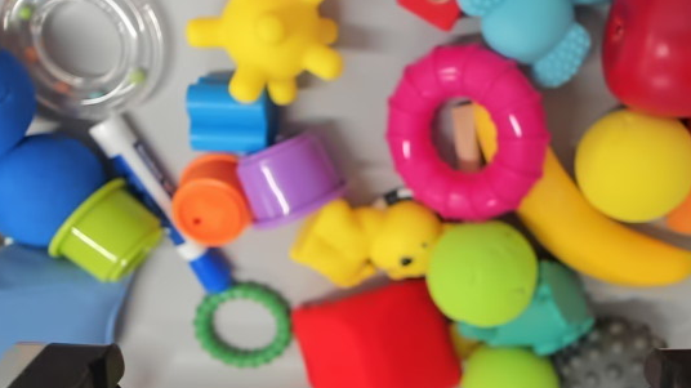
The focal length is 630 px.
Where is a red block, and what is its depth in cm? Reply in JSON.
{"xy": [378, 348], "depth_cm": 38.6}
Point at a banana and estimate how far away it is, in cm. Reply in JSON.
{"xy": [597, 242], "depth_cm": 36.3}
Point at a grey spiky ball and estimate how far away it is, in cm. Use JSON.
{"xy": [607, 369], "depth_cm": 37.3}
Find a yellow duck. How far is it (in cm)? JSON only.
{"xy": [371, 242], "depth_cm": 37.7}
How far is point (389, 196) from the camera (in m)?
0.394
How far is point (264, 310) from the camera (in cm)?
43.2
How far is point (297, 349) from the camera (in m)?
0.442
